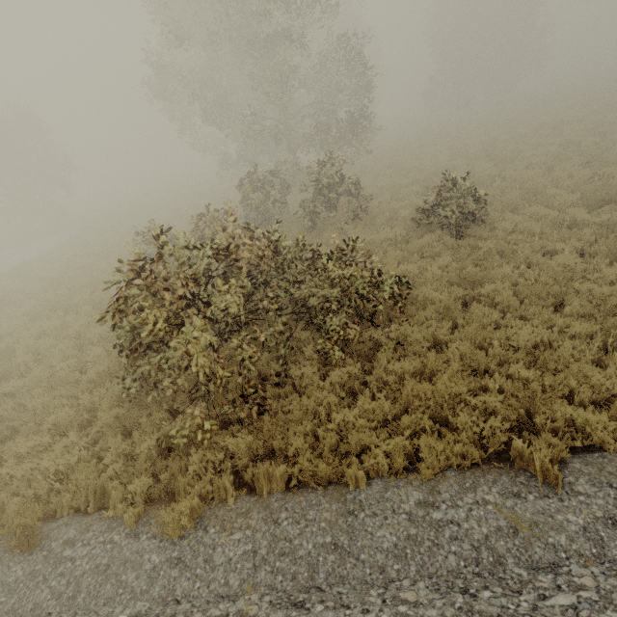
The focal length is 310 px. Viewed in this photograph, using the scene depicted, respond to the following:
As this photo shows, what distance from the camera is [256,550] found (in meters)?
3.79

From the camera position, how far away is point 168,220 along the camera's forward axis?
74.3 ft

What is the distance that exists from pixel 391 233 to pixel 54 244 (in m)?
30.4

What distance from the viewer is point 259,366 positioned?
655cm

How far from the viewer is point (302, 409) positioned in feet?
19.2

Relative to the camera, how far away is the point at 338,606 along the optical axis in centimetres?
314

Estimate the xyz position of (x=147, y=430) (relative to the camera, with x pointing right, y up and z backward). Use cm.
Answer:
(-316, -239, -604)

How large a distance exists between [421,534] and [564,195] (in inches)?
449

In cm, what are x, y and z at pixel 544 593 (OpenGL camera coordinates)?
(221, -267, -289)

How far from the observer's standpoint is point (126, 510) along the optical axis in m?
4.74

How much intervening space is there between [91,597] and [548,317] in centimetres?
859

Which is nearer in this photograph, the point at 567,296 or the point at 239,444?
the point at 239,444

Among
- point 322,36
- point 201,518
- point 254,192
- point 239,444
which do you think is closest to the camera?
point 201,518

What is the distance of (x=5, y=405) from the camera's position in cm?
754

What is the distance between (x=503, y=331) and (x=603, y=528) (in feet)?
11.3

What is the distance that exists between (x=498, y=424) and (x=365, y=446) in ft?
6.59

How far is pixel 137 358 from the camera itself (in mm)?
5273

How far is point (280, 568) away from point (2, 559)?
4.16 meters

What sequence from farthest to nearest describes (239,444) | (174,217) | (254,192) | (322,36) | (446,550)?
(322,36), (174,217), (254,192), (239,444), (446,550)

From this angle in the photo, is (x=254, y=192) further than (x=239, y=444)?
Yes

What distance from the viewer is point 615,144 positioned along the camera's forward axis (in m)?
14.7

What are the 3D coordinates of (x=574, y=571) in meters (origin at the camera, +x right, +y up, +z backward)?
(2.61, -2.58, -3.03)
